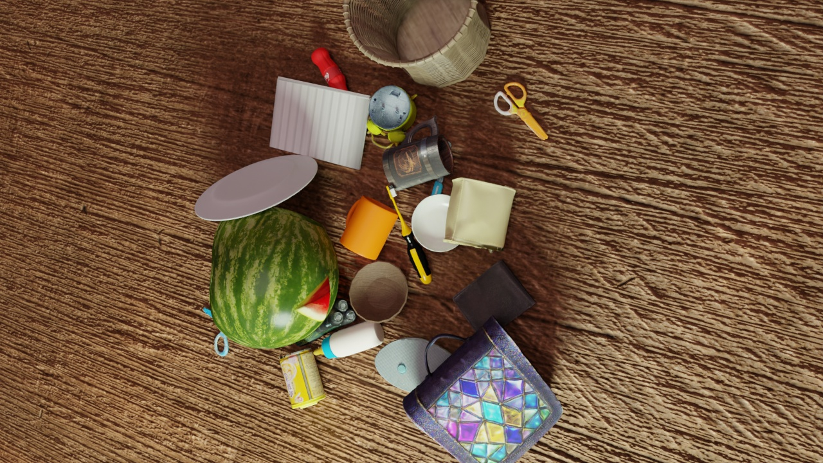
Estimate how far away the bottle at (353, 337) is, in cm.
112.3
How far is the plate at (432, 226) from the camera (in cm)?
107.5
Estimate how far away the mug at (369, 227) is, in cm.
111.4
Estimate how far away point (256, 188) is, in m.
1.106
